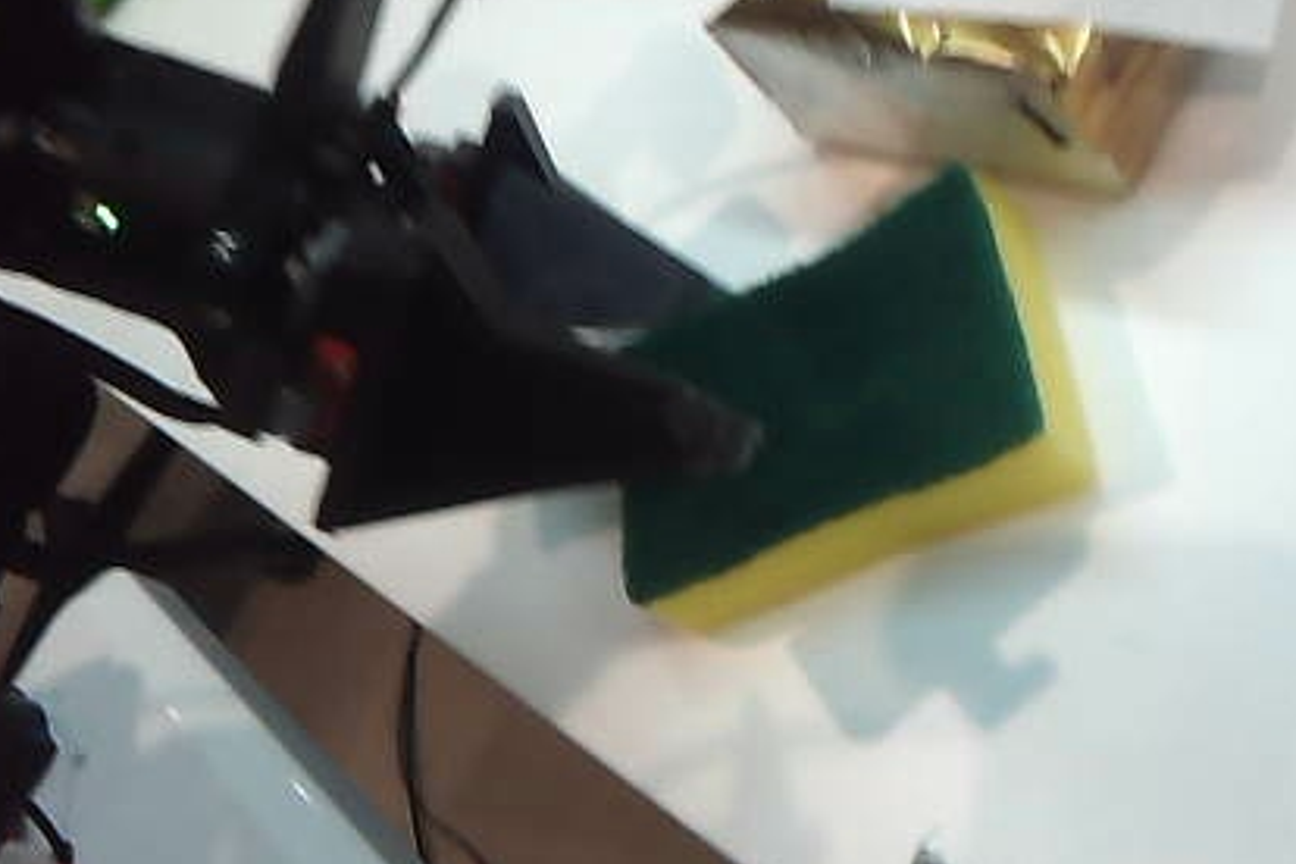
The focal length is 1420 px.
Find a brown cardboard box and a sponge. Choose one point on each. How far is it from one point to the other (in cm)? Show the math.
Brown cardboard box: at (1069, 101), depth ≈ 28.1 cm
Sponge: at (903, 374), depth ≈ 29.3 cm
Gap across the image ≈ 6.2 cm
Depth gap = 29.3 − 28.1 = 1.2 cm
Total distance = √(gap across the image² + depth gap²) = √(6.2² + 1.2²) = 6.3 cm
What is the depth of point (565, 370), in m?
0.268
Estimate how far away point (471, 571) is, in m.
0.405
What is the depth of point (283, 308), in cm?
24.8
